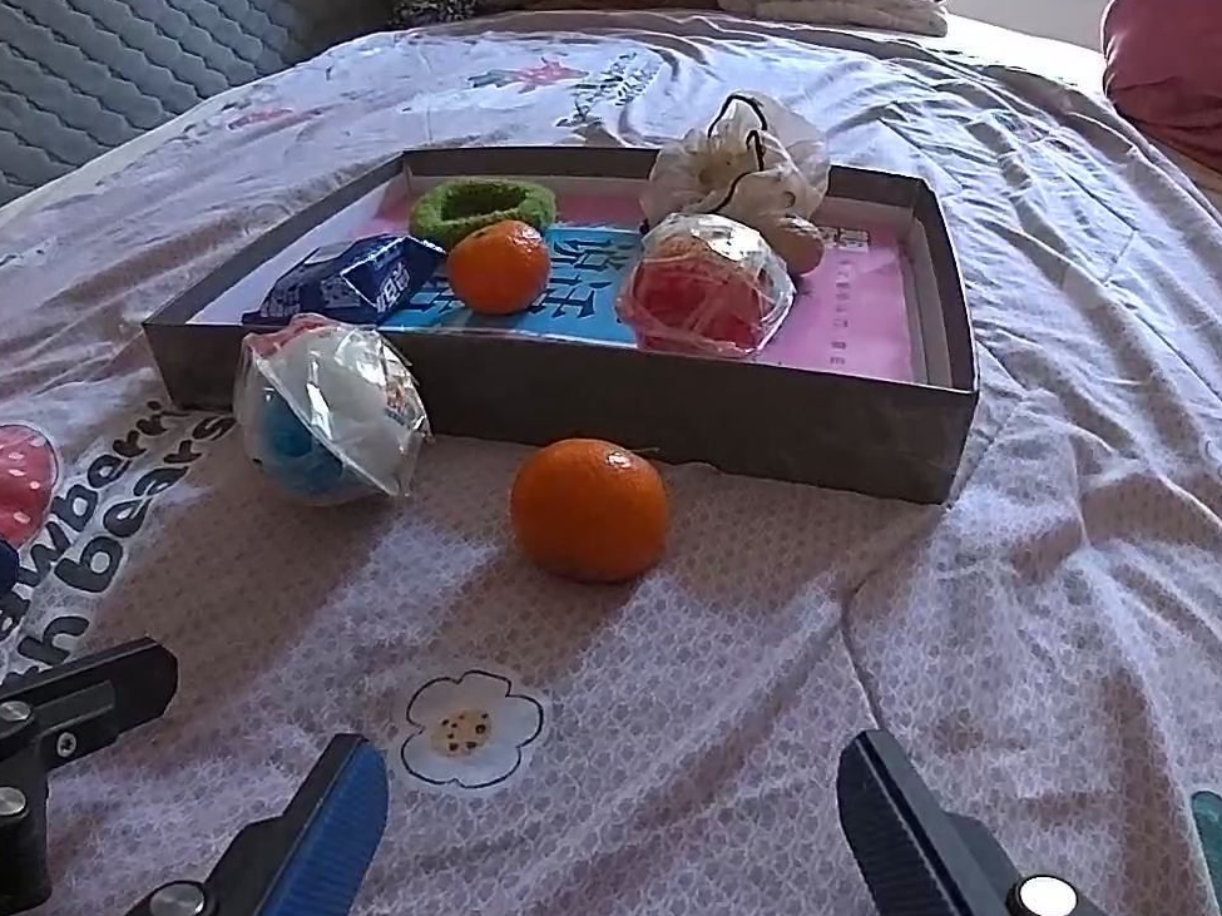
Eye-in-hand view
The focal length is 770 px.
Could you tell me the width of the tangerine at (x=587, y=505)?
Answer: I'd estimate 3.8 centimetres.
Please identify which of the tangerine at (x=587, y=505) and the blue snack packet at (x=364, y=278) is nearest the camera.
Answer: The tangerine.
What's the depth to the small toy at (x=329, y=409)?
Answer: 18.1 centimetres from the camera.
